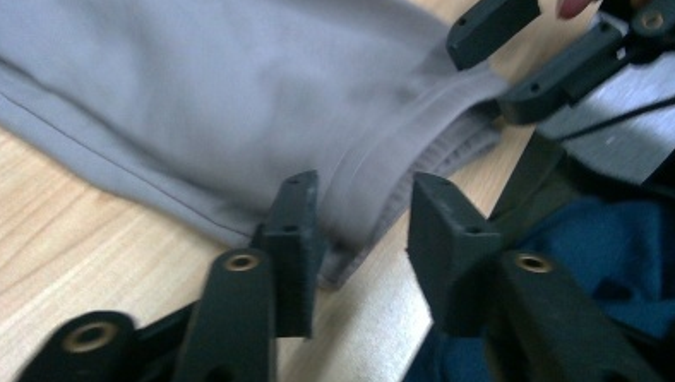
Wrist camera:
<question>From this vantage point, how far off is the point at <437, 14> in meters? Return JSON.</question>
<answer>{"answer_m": 0.221}</answer>
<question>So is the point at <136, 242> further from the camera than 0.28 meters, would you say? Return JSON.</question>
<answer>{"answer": false}</answer>
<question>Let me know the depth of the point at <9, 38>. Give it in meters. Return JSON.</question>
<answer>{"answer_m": 0.166}</answer>
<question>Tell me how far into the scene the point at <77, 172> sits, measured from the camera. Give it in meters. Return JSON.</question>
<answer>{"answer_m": 0.139}</answer>
